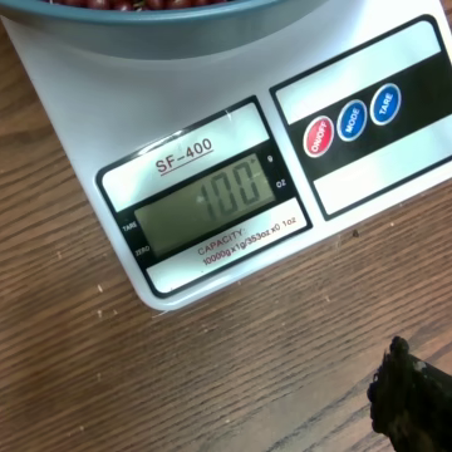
What horizontal-and-vertical displacement aligns the gripper with the scale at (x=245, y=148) in metres?
right: 0.021 meters, up: 0.030 meters
How far forward must the end effector still travel before its fingertips come level with the scale in metres?
0.083 meters
